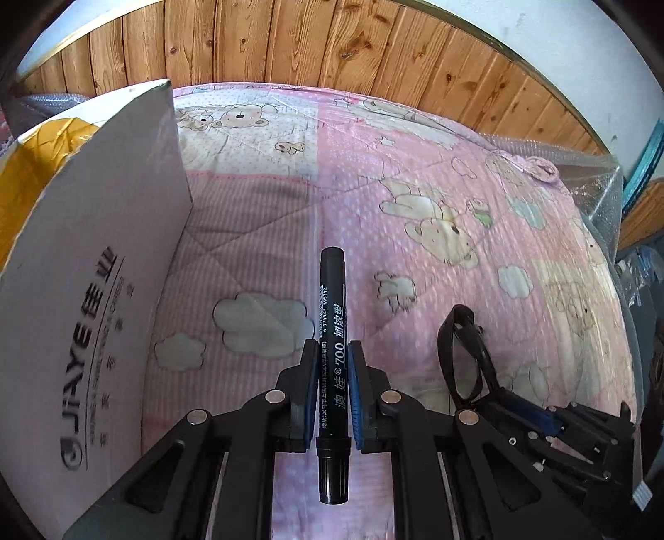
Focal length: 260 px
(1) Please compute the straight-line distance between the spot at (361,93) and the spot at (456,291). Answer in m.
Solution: I'd say 0.370 meters.
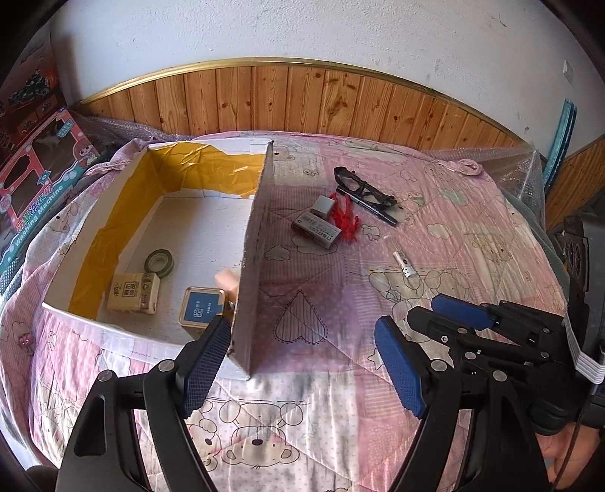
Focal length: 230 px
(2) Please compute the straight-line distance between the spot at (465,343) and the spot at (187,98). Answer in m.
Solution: I'd say 0.722 meters.
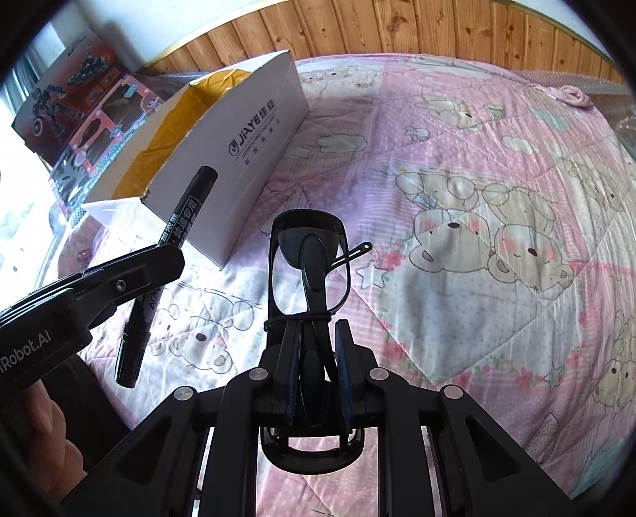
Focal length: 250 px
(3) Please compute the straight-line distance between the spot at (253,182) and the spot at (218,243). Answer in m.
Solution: I'd say 0.085 meters.
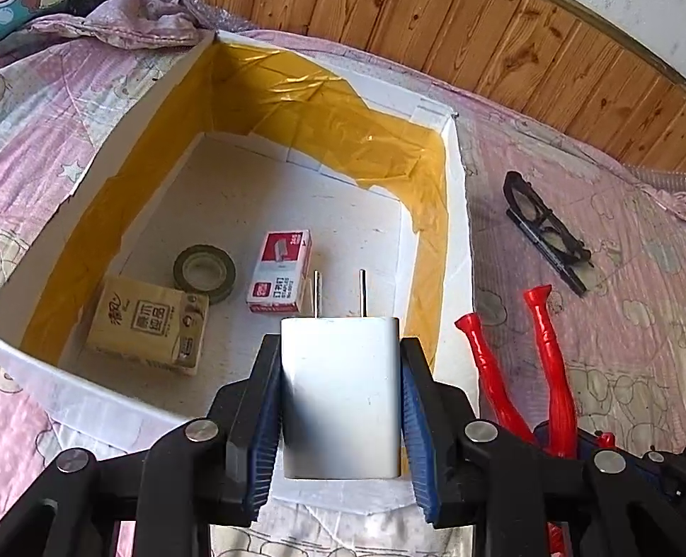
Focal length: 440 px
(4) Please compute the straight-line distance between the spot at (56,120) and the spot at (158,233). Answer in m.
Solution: I'd say 0.204 meters.
